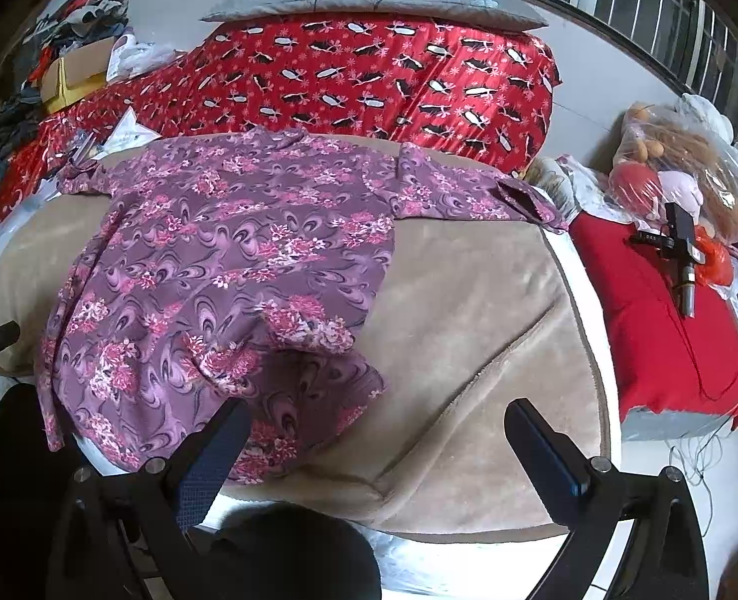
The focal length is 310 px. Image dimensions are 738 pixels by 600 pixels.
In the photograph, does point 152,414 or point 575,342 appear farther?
point 575,342

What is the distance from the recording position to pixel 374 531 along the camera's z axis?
19.3 centimetres

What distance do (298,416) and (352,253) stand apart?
17.0 cm

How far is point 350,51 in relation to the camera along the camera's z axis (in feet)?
1.479

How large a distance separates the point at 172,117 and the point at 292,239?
25.41 inches

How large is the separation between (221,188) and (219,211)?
6.9 centimetres

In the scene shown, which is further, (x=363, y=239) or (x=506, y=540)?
(x=363, y=239)

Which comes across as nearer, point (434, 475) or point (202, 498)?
point (202, 498)

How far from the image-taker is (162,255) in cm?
24.9

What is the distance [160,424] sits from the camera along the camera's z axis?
17.9 cm

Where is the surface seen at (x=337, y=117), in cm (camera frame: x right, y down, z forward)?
(-6.7, -38.1, 55.9)

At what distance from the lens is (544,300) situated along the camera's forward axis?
0.966 feet

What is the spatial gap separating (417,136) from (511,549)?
26.32 inches

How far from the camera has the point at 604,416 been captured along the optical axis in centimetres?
21.0

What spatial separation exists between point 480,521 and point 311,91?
717 millimetres

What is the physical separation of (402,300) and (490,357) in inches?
3.65

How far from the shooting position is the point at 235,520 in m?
0.184

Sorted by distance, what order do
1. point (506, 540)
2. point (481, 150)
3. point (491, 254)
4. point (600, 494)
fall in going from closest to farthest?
point (600, 494) < point (506, 540) < point (491, 254) < point (481, 150)

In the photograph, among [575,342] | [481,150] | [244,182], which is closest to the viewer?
[575,342]

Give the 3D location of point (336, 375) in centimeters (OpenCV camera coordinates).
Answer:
(-2.4, 5.5, 21.9)

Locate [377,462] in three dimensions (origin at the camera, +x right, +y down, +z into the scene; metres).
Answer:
(0.006, 0.114, 0.194)

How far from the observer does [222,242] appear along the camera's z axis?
0.913ft

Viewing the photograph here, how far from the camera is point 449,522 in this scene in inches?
6.86
